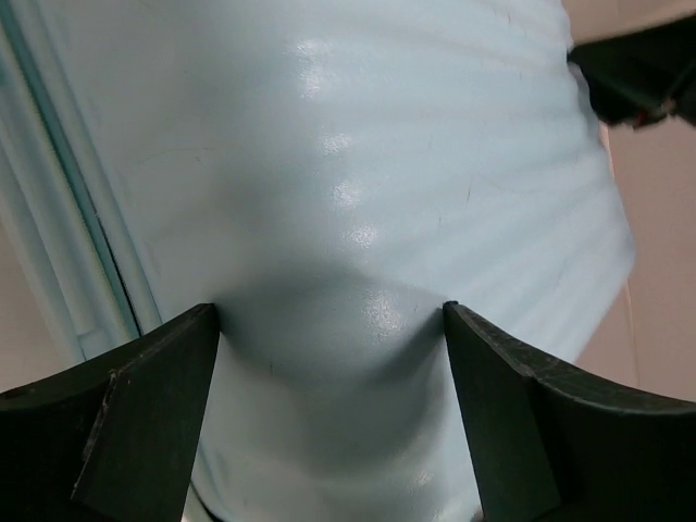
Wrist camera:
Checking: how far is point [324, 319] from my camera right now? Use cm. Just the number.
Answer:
12.8
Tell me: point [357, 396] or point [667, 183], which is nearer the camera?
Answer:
point [357, 396]
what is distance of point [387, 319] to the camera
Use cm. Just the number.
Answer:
13.4
